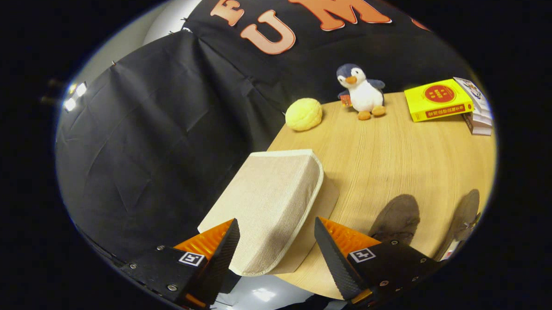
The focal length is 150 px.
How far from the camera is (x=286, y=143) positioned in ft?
2.171

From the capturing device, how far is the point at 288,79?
84.6cm

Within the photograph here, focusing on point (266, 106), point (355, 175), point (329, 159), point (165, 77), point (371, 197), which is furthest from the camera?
point (266, 106)

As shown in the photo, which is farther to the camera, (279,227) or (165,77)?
(165,77)

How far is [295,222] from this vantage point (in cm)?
20.8

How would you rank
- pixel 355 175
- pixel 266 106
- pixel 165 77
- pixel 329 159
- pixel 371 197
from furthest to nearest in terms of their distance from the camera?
pixel 266 106, pixel 165 77, pixel 329 159, pixel 355 175, pixel 371 197

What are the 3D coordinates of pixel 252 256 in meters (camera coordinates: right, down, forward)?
(-0.032, 0.161, 0.165)

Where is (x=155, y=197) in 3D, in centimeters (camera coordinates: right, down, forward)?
(-64.8, 25.5, 60.0)

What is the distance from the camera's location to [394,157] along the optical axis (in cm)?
30.3

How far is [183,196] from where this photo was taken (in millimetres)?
708

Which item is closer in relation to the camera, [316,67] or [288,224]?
[288,224]

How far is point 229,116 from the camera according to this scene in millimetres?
925

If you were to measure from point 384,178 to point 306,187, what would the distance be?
21.6 cm

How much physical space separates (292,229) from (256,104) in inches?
39.20

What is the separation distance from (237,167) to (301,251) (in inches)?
30.32

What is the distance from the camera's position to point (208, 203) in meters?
0.794

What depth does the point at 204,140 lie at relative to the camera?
2.686 feet

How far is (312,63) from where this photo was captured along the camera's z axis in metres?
0.645

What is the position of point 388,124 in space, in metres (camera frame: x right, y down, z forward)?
(0.353, -0.114, 0.376)

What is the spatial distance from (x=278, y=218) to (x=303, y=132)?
499 millimetres

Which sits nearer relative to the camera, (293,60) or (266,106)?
(293,60)

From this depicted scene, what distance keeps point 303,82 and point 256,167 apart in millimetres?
752

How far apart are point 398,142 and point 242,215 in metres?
0.431
